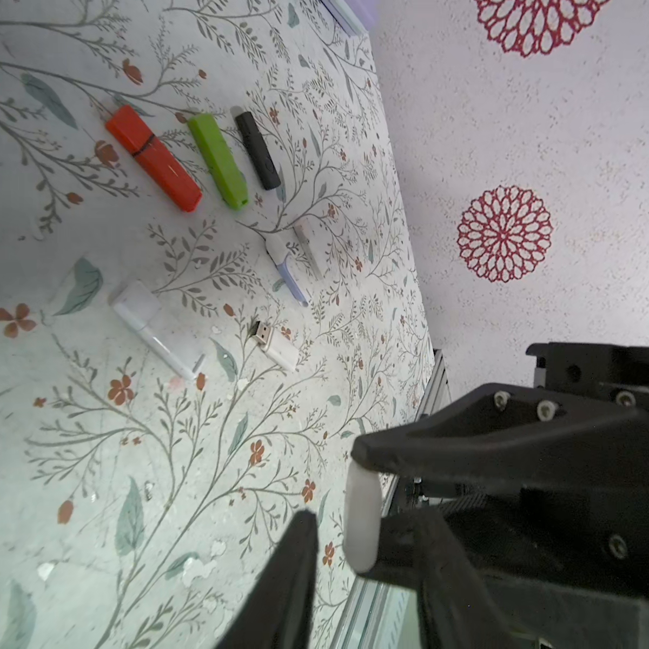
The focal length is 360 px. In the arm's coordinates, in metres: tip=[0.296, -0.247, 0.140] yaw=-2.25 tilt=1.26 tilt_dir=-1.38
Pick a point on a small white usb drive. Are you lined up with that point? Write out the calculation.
Small white usb drive: at (362, 522)
Spot straight below the gripper: (352, 525)
Gap right in the image: about 0.003 m
Gap up in the image: about 0.000 m
Image right, in the arm's axes = (cos(yaw), sin(yaw)) = (cos(-2.25), sin(-2.25)) = (-0.628, -0.778)
Image up, in the arm's axes = (-sin(yaw), cos(yaw)) = (0.778, -0.628)
Move = gap right * image right + gap up * image up = 0.003 * (-0.628, -0.778) + 0.000 * (0.778, -0.628) = (-0.002, -0.002) m
Goal = tip + move = (0.296, -0.247) + (-0.002, -0.002) = (0.294, -0.249) m
Length of the move = sqrt((-0.002)^2 + (-0.002)^2) = 0.003 m
Lined up (within 0.02 m)? 0.003 < 0.02, so yes
